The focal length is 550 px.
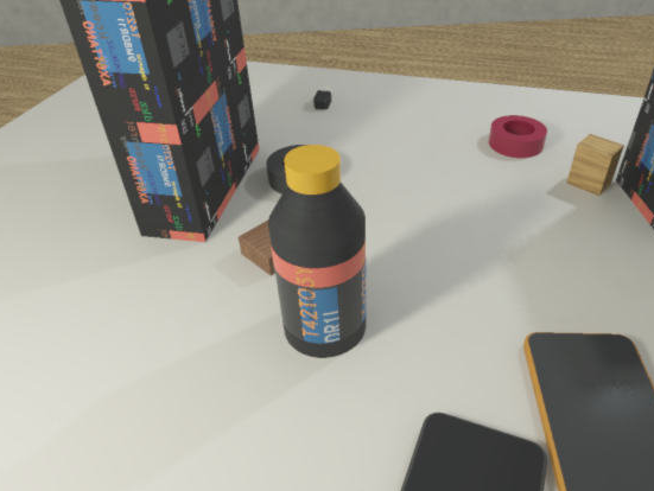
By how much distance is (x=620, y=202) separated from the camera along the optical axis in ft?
1.545

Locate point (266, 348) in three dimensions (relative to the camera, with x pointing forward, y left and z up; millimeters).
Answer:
(367, 40, -68)

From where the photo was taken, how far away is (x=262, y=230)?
1.420 ft

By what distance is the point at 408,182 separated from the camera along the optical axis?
511 millimetres

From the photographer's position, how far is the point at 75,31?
357 mm

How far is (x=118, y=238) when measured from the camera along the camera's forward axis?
1.527ft

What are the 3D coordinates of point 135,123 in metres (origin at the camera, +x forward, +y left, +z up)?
(0.393, 0.134, 0.086)

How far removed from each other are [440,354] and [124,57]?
282mm

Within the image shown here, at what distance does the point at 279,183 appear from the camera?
498 mm

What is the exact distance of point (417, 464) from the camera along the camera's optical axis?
29.0 centimetres

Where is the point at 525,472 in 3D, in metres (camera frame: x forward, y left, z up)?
(0.282, -0.105, -0.120)

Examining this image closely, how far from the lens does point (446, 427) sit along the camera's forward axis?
30.5 cm

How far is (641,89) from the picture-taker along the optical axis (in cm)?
202.4
